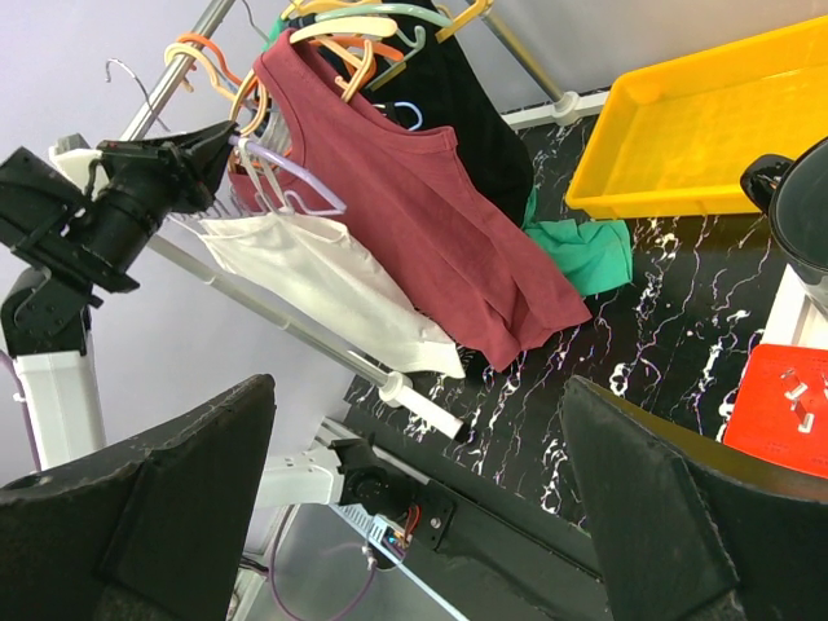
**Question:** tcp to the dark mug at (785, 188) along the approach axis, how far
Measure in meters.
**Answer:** The remaining forward travel before the fingers are even with the dark mug at (785, 188) is 0.128 meters.

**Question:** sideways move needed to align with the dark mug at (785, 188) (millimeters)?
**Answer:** With respect to the gripper tips, the lateral displacement of the dark mug at (785, 188) is 186 millimeters right.

